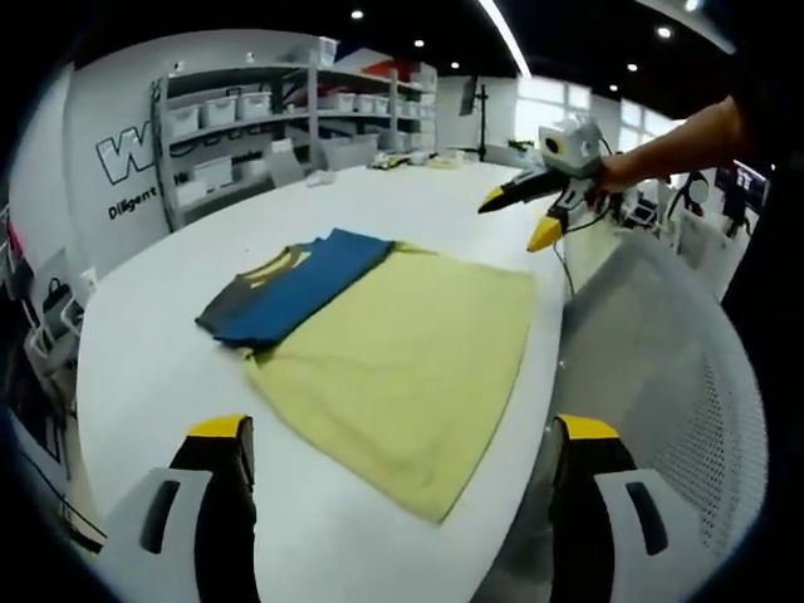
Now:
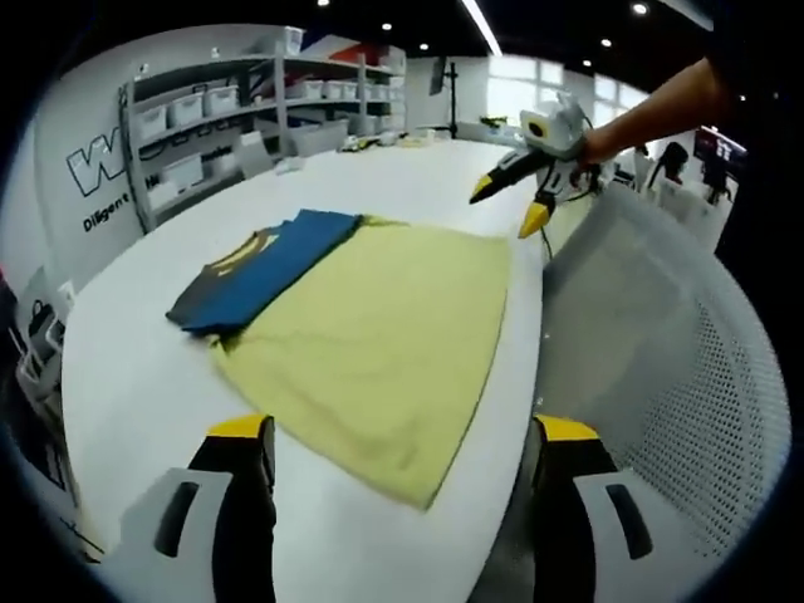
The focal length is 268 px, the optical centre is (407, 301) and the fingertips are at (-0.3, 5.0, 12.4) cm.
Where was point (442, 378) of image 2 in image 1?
[464, 406]
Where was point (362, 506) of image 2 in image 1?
[381, 518]
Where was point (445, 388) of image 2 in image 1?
[465, 416]
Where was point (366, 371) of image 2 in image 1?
[394, 395]
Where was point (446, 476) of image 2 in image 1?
[460, 496]
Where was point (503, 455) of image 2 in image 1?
[512, 479]
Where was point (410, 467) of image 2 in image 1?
[428, 485]
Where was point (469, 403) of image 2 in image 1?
[486, 430]
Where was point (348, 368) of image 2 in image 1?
[377, 392]
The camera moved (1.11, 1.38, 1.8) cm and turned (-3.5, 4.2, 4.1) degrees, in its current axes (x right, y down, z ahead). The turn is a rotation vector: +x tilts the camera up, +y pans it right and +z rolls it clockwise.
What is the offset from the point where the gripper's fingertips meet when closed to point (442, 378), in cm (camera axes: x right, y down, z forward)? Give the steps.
Match in image 1: (464, 406)
Lens distortion: small
With the camera's turn undone = (464, 406) rotated by (3.5, -4.2, -4.1) degrees = (449, 383)
Disparity in x = 449 - 442 = 7 px, too small to triangulate
Depth ≈ 20.8 cm
Right of the camera ≈ 2.9 cm
Down from the camera ≈ 6.3 cm
Offset = (right, down, depth) - fingertips = (2.9, 6.3, 20.8) - (-0.3, 5.0, 12.4) = (3.2, 1.3, 8.4) cm
Is that point where the fingertips would close? no
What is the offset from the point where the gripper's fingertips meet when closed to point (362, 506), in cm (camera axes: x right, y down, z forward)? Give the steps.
Match in image 1: (381, 518)
Lens distortion: too large to triangulate
Depth ≈ 13.0 cm
Right of the camera ≈ -2.8 cm
Down from the camera ≈ 13.0 cm
Offset = (right, down, depth) - fingertips = (-2.8, 13.0, 13.0) - (-0.3, 5.0, 12.4) = (-2.5, 8.0, 0.6) cm
Is that point where the fingertips would close? no
